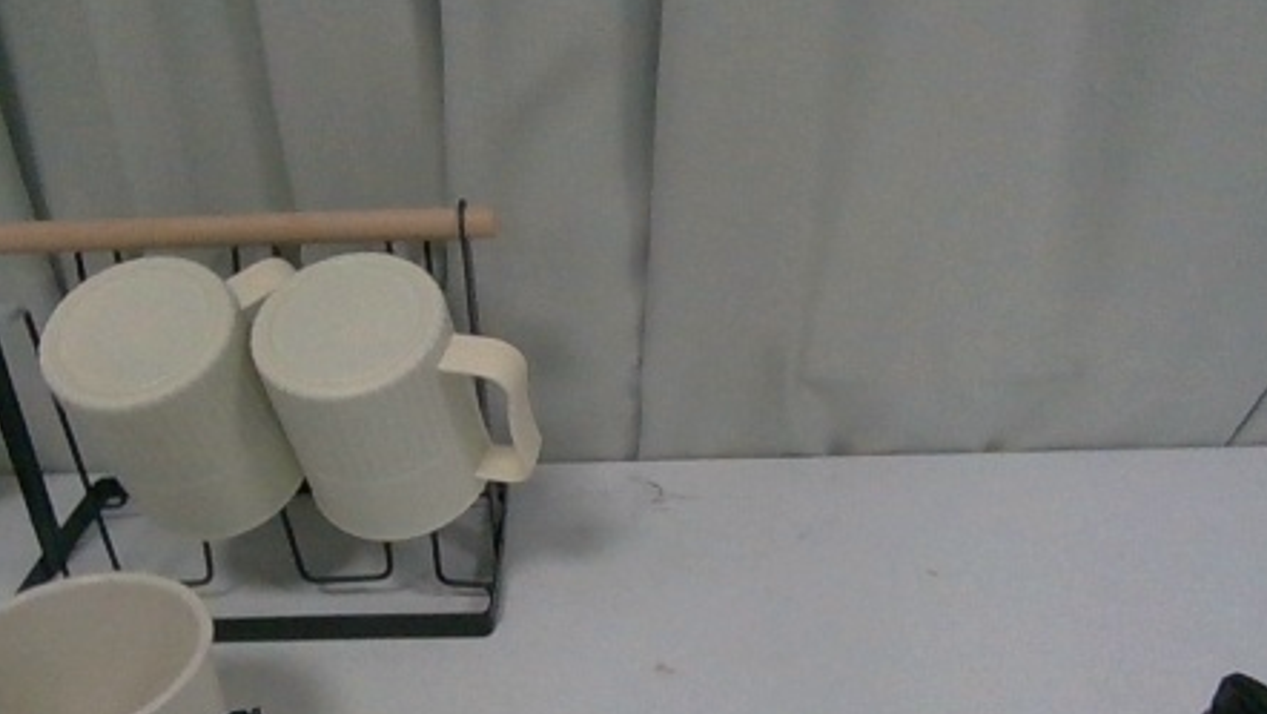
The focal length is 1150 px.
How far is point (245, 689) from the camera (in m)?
0.486
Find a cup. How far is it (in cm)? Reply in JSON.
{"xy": [368, 368], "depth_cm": 41.4}
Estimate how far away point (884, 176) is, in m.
0.524
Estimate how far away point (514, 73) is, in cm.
49.3
